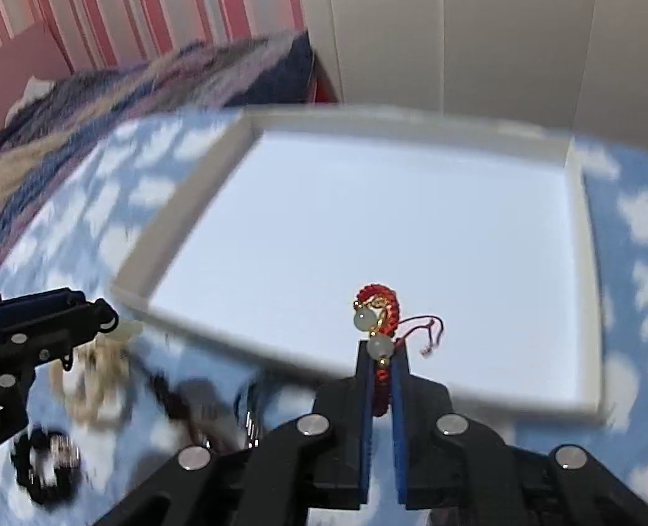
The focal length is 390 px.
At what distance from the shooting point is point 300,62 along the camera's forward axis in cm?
101.2

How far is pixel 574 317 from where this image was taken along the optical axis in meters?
0.21

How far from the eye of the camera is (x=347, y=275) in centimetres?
27.3

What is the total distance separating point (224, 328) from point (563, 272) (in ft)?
0.81

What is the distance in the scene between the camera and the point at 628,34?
0.63m

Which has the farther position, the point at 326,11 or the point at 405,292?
the point at 326,11

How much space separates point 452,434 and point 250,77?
3.801 ft

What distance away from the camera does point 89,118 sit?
1174mm

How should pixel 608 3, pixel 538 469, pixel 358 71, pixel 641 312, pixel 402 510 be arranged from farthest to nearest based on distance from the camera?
1. pixel 358 71
2. pixel 608 3
3. pixel 641 312
4. pixel 402 510
5. pixel 538 469

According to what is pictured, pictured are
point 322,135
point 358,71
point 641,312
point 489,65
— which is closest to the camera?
point 641,312

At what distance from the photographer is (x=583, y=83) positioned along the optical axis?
2.627 ft

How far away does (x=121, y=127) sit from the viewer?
519 mm

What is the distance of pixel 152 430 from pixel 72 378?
0.320 feet

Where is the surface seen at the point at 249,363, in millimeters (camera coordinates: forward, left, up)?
(245, 50, -65)

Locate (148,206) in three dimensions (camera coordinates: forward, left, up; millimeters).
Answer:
(366, 183, 56)

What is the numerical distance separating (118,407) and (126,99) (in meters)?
1.33

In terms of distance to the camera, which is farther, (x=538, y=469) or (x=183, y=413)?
(x=183, y=413)

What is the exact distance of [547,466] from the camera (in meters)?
0.06

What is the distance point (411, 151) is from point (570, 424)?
271 millimetres

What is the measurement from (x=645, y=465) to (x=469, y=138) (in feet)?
0.98

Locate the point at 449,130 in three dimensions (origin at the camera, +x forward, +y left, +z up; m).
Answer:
(0.320, -0.111, 0.120)

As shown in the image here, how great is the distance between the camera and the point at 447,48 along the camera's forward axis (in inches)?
35.26

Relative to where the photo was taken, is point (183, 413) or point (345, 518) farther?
point (183, 413)
